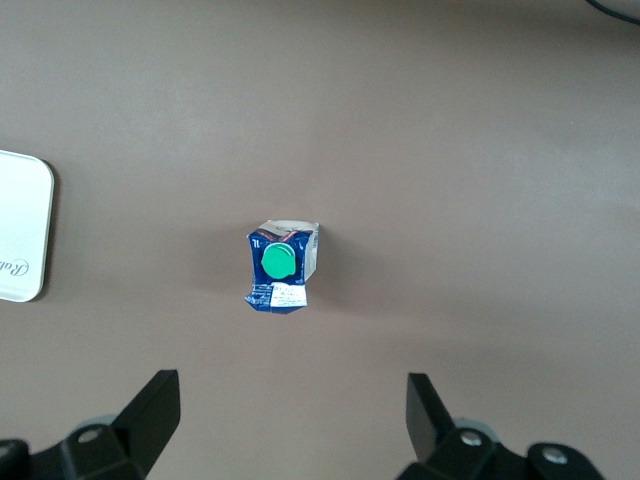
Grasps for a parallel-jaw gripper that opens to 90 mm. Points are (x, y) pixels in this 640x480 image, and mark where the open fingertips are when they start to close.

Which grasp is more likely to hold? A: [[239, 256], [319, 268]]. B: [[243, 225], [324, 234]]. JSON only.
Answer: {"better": "A", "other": "slips"}

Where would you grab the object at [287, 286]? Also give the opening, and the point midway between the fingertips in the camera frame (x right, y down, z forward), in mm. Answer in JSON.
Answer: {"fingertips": [[245, 270], [316, 272]], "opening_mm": 73, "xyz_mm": [-43, 31, 402]}

